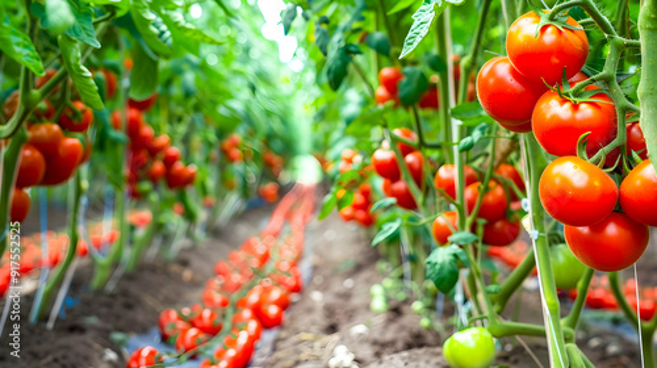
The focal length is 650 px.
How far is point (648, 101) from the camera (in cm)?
49.6
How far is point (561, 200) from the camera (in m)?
0.515
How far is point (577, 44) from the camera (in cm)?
53.4
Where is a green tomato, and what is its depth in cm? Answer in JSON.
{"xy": [565, 267], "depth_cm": 72.7}
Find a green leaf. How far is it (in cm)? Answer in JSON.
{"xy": [79, 72], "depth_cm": 69.1}
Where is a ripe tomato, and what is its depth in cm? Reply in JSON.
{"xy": [609, 242], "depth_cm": 52.7}
